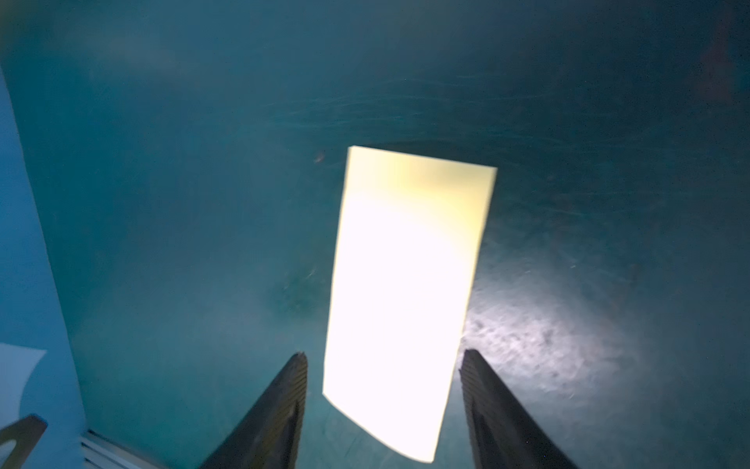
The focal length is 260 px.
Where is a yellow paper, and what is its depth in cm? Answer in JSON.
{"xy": [415, 202], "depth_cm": 16.7}
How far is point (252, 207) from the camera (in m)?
0.224
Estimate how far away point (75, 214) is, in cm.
36.1
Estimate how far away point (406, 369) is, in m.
0.185
